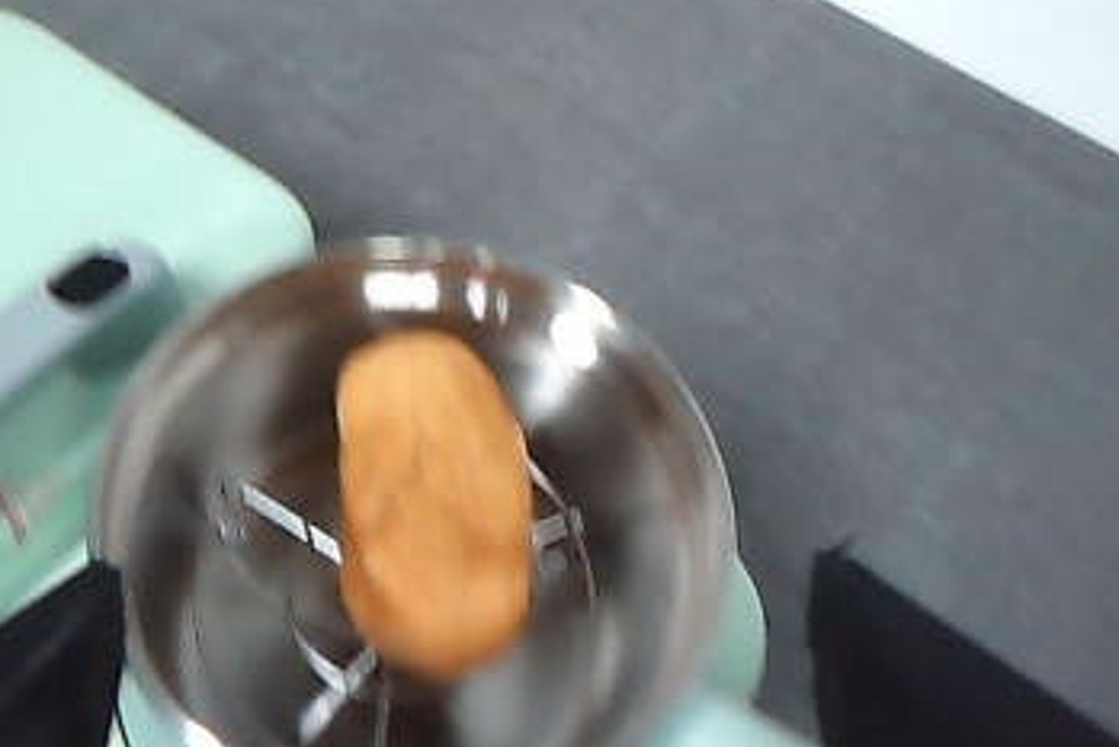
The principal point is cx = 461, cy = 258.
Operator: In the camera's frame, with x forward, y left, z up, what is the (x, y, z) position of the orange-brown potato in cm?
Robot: 35.5, 0.8, -5.2
